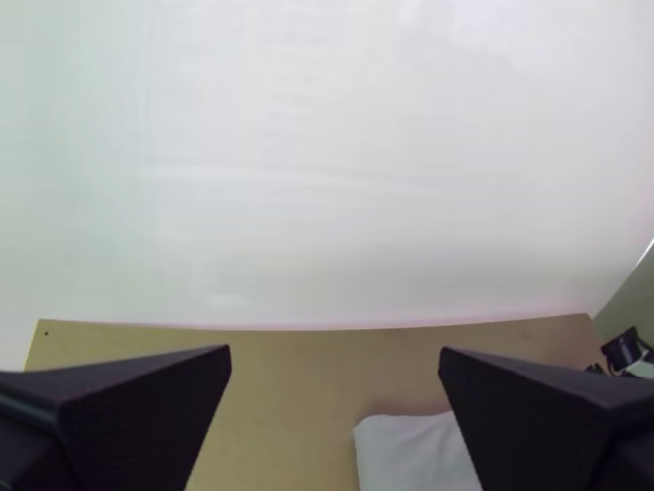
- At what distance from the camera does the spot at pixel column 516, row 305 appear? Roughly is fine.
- about 28 in
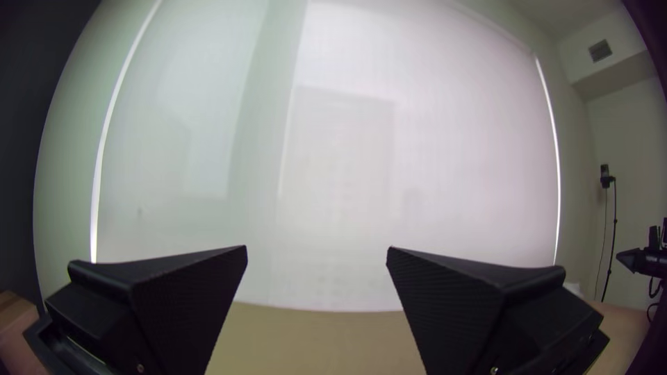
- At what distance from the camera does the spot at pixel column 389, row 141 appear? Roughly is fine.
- about 24 in
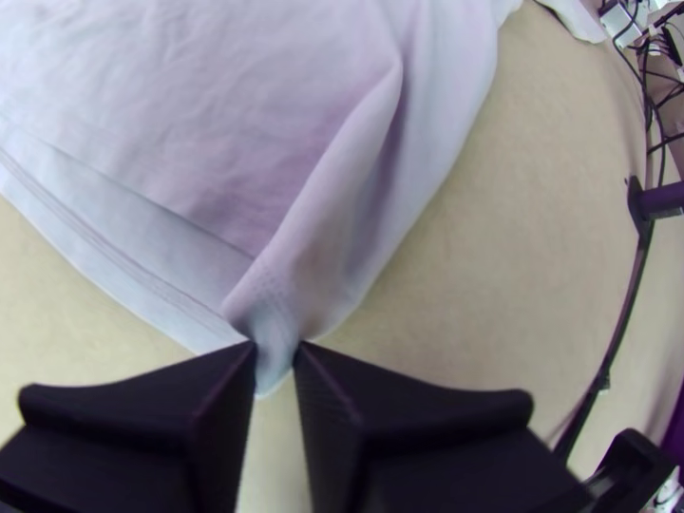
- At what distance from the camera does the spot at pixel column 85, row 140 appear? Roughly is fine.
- about 4 in
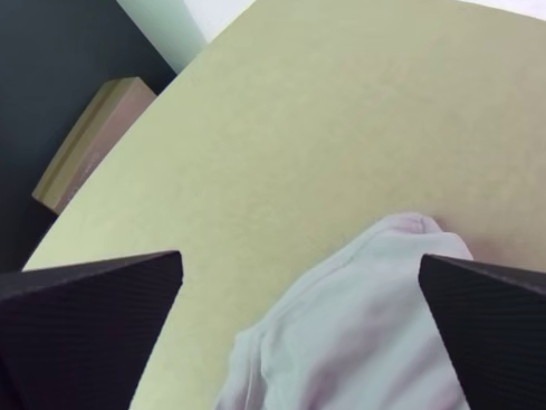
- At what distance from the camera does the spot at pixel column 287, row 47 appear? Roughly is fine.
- about 16 in
